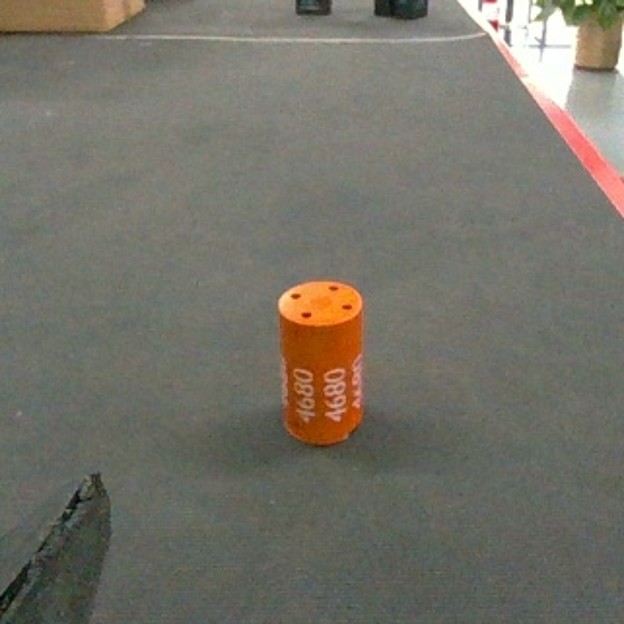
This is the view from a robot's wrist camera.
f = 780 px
the orange cap - width (centimeters): 4.2
the orange cap major axis length (centimeters): 9.1
